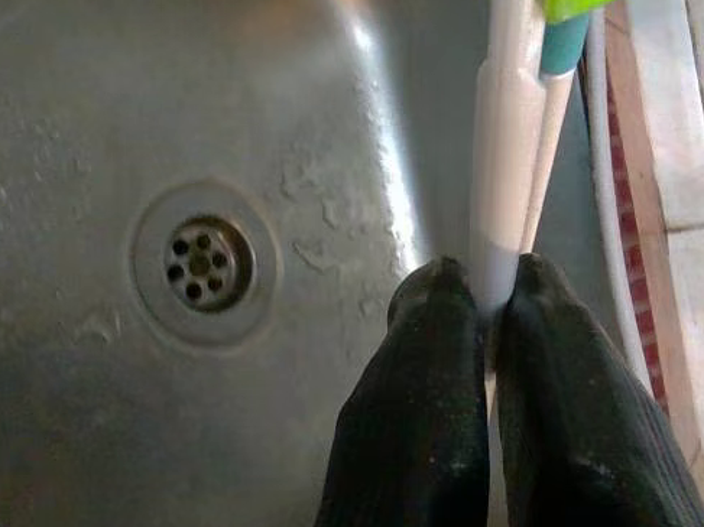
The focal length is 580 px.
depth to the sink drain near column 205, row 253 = 302mm
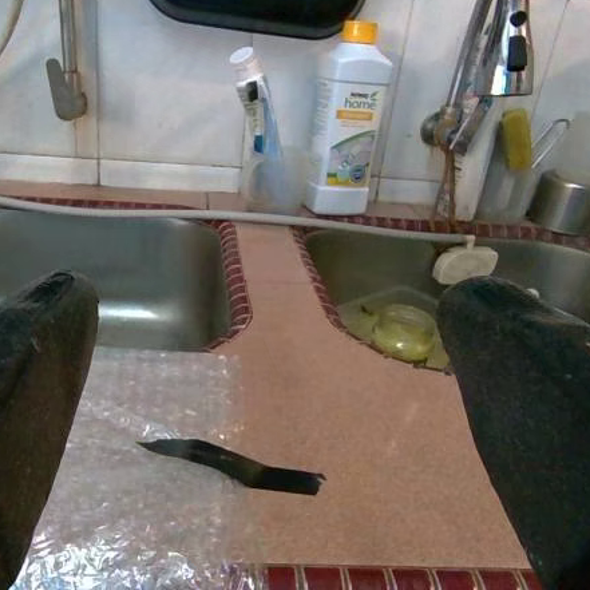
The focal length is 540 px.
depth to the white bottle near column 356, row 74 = 611mm
